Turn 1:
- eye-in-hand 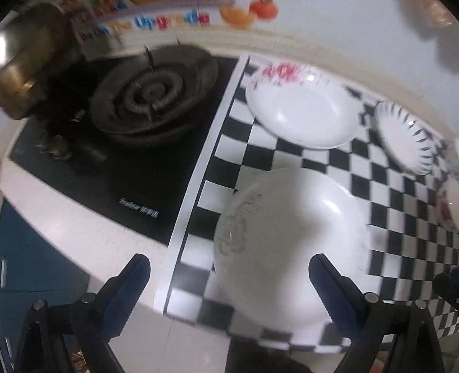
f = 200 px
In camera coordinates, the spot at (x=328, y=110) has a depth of 323 mm.
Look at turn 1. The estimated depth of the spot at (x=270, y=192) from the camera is 268 mm.
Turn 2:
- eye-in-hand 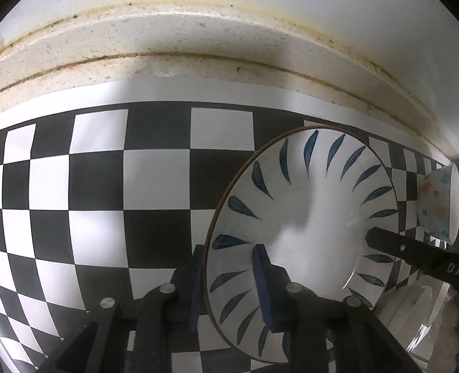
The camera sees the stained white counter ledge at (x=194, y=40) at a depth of 117 mm.
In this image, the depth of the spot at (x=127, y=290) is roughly 111 mm.
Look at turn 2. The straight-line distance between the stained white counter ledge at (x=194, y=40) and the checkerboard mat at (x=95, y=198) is 130 mm.
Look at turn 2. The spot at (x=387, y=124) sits 184 mm from the camera.
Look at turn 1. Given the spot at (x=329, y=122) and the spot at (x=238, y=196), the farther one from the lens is the spot at (x=329, y=122).
